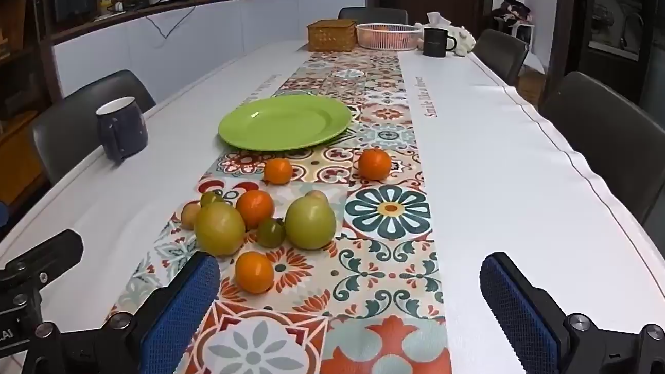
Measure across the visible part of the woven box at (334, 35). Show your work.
True size: about 16.5 cm
Opposite edges: (308, 35), (355, 35)
Apparent size = 355 - 308 = 47 px
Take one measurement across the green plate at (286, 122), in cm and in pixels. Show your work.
True size: about 21.4 cm
Opposite edges: (218, 132), (350, 113)
Apparent size = sqrt((350 - 218)^2 + (132 - 113)^2) = 133 px
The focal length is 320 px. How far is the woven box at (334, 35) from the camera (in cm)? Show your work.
Distance = focal length * true size / apparent size = 320 * 16.5 / 47 = 112.3 cm
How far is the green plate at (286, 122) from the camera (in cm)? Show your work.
Distance = focal length * true size / apparent size = 320 * 21.4 / 133 = 51.5 cm
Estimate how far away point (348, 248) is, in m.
0.289
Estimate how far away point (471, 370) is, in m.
0.176
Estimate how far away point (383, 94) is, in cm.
66.1
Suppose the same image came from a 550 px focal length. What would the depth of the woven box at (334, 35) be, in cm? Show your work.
Distance = focal length * true size / apparent size = 550 * 16.5 / 47 = 193.1 cm
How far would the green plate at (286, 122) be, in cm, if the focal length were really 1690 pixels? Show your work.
Distance = focal length * true size / apparent size = 1690 * 21.4 / 133 = 271.9 cm
